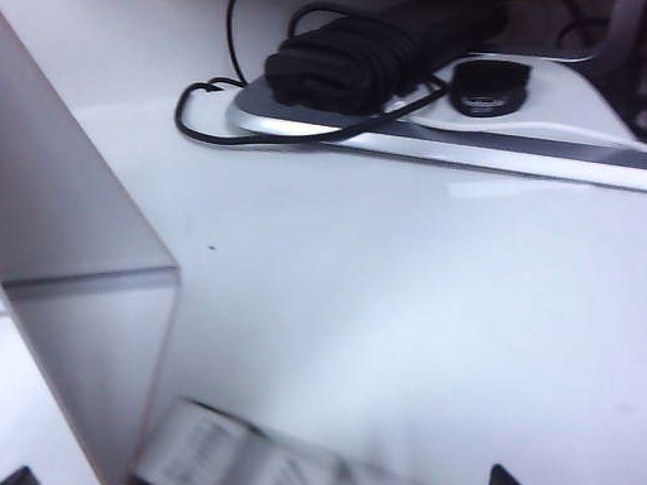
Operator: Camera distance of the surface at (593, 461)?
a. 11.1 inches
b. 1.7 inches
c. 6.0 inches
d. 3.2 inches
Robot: c
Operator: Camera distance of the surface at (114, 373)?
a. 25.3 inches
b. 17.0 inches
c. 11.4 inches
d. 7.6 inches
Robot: d
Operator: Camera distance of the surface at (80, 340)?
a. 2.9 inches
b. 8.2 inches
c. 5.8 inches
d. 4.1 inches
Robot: b
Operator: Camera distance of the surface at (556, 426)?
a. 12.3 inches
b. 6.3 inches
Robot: b
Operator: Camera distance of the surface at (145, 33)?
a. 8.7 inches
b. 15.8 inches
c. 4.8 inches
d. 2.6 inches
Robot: b
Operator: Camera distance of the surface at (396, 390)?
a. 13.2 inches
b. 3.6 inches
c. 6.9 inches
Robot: c
